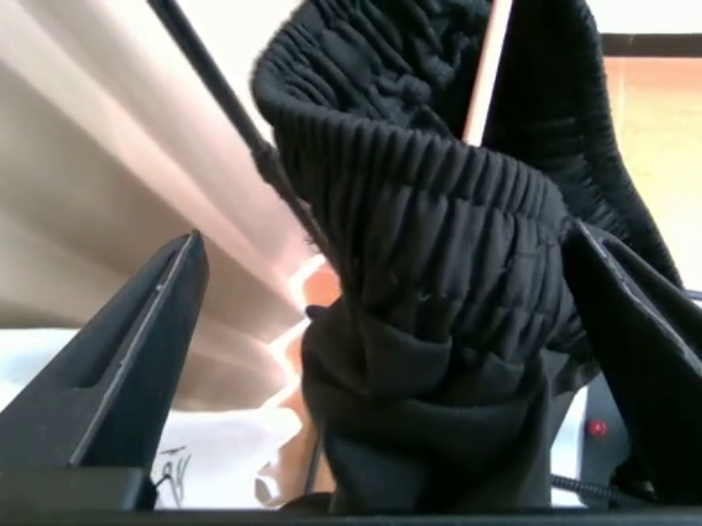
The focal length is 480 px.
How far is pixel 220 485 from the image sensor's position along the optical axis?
667 mm

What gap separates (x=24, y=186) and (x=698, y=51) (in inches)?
69.63

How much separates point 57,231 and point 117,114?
0.16m

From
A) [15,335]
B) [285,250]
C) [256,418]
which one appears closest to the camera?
[15,335]

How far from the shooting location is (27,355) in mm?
440

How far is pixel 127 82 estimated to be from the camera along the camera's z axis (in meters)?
0.58

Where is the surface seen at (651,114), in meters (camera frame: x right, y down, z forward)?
(0.894, -0.443, 1.414)

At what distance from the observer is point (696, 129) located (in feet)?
4.48

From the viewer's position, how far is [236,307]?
1001 mm

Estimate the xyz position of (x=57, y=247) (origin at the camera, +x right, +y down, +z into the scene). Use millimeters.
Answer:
(-321, -17, 517)

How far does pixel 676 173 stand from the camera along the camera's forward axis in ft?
4.39

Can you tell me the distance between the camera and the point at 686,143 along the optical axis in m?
1.36

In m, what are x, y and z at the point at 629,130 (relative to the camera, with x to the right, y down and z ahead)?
(0.825, -0.393, 1.409)

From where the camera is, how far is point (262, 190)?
1.00m

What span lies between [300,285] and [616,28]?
1.23 meters

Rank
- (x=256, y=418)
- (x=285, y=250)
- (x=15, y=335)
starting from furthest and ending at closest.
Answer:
(x=285, y=250) > (x=256, y=418) > (x=15, y=335)

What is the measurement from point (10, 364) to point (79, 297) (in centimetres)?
14.3

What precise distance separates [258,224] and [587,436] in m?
0.76

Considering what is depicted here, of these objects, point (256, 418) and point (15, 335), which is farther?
point (256, 418)

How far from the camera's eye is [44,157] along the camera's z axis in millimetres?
479

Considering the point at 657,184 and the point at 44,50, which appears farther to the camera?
the point at 657,184

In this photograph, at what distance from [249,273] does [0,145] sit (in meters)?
0.60

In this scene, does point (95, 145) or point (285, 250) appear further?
point (285, 250)
